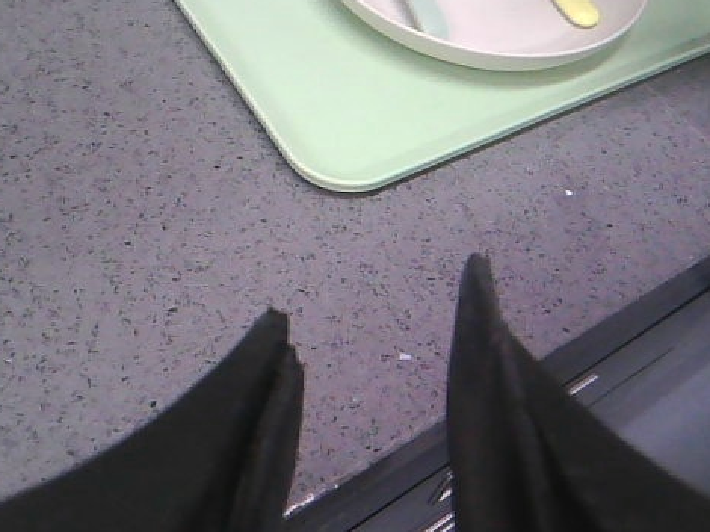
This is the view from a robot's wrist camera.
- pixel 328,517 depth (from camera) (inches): 12.8
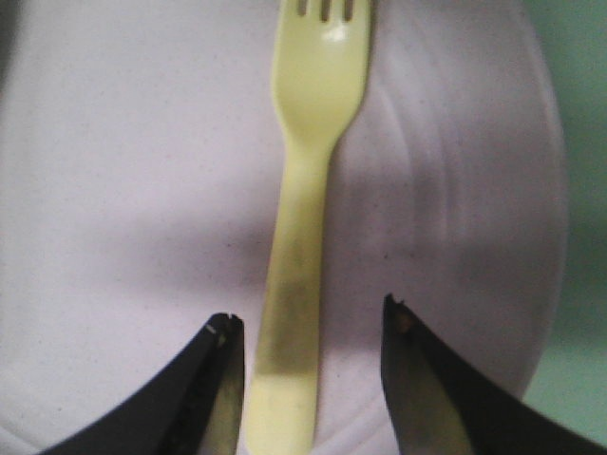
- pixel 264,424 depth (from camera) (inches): 6.2
